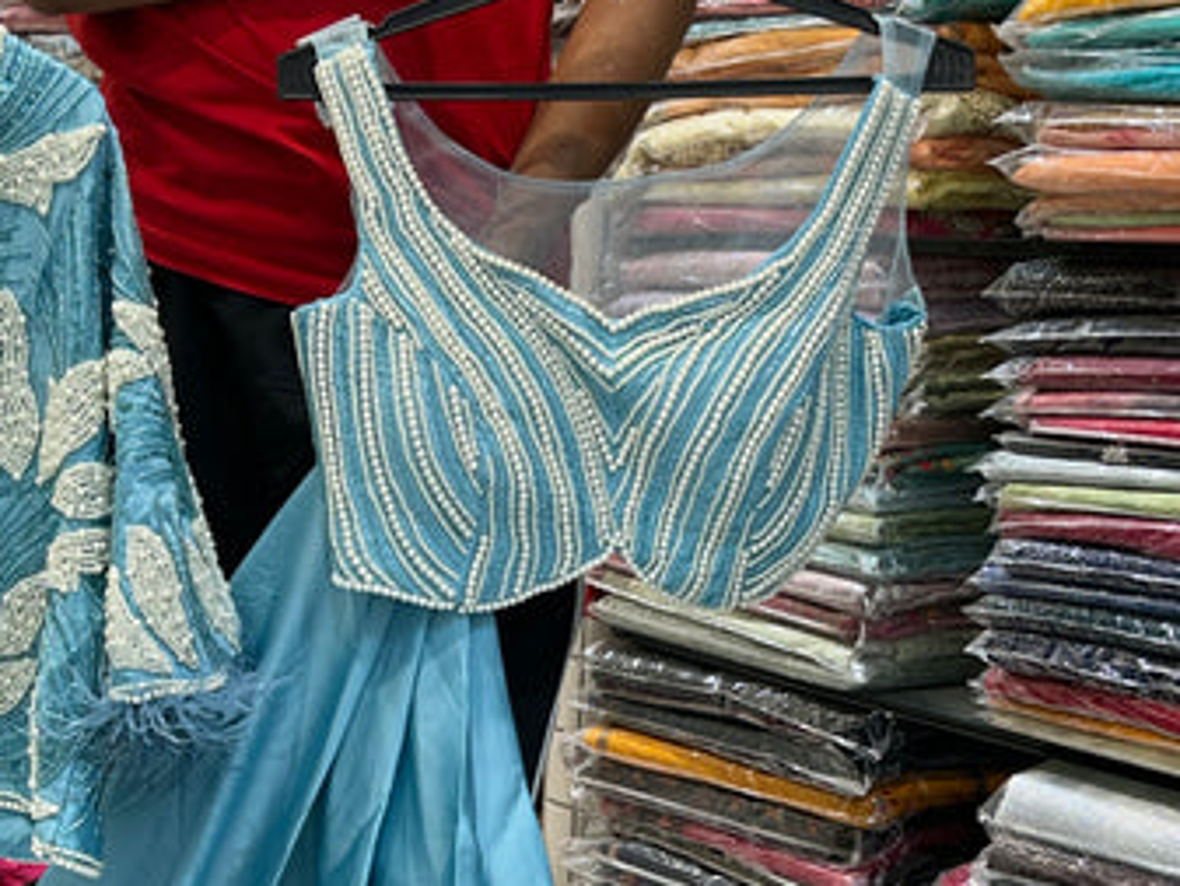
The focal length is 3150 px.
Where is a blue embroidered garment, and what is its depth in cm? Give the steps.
Location: (593, 393)
Endpoints: (313, 400), (915, 330)
Span in the image = sqrt((915 - 313)**2 + (400 - 330)**2) = 606 px
Physical span ~ 37.0 cm
Distance = focal length * physical span / span in the image = 3150 * 37.0 / 606 = 192.3 cm
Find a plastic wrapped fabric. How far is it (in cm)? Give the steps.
Location: (765, 719)
Endpoints: (582, 667), (961, 761)
Span in the image = sqrt((961 - 582)**2 + (761 - 667)**2) = 390 px
Physical span ~ 32.5 cm
Distance = focal length * physical span / span in the image = 3150 * 32.5 / 390 = 262.5 cm
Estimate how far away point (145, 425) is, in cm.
190.1
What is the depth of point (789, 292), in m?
1.914
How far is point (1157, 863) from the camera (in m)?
2.212
